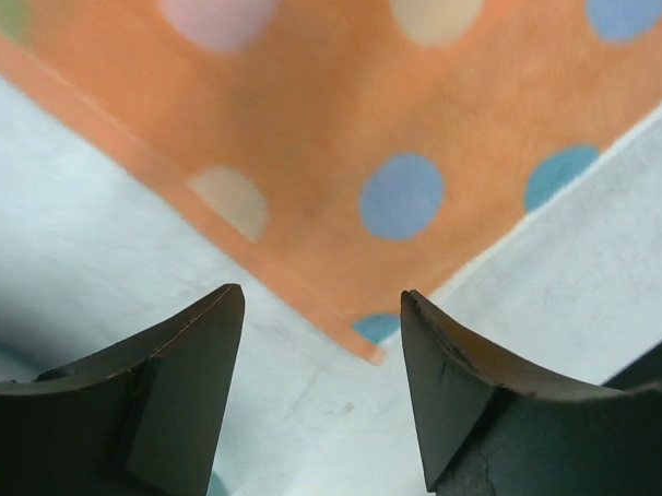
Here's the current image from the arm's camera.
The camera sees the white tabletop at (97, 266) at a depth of 20 cm.
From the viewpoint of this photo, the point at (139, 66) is 17 cm away.
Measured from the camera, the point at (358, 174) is 20 cm away.
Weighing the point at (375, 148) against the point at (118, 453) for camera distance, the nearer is the point at (118, 453).
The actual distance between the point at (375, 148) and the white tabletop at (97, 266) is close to 14 cm.
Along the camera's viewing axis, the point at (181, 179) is 19 cm out.
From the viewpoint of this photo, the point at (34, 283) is 20 cm away.
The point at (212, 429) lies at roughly 12 cm from the camera.
